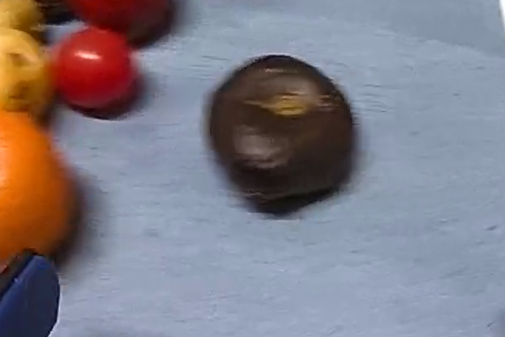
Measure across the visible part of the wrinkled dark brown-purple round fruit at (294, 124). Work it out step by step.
True size ≈ 4.1 cm
Edges: (220, 166), (345, 97)
Size in the image = √((345 - 220)² + (166 - 97)²) = 143 px
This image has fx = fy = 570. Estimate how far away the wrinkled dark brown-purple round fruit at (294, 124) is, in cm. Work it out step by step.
Depth = focal length · true size / size in the image = 570 · 4.1 / 143 = 16.3 cm
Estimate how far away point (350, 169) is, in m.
0.169
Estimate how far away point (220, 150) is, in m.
0.156
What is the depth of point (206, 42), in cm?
20.9
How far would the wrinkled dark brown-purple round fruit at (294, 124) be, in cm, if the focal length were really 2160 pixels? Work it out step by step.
Depth = focal length · true size / size in the image = 2160 · 4.1 / 143 = 61.9 cm
